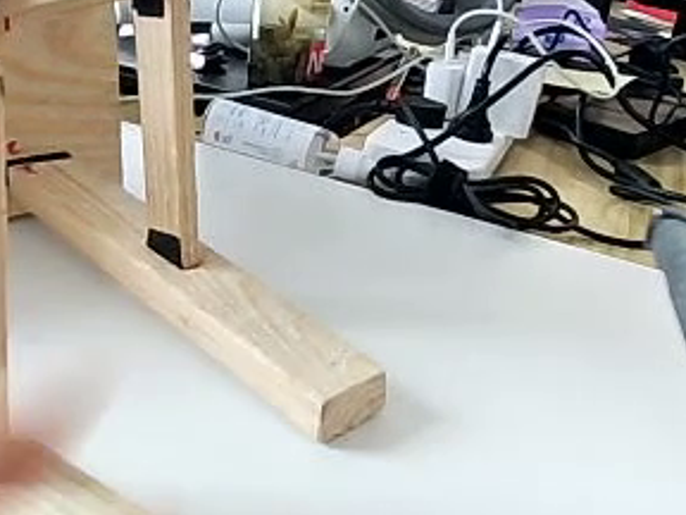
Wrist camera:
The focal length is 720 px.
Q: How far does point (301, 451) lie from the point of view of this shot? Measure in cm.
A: 27.6
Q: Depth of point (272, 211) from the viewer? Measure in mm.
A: 441
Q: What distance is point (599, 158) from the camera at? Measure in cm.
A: 63.5
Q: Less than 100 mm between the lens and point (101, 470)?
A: No
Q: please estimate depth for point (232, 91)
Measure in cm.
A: 60.1
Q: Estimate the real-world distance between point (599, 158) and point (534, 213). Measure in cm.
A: 17.3
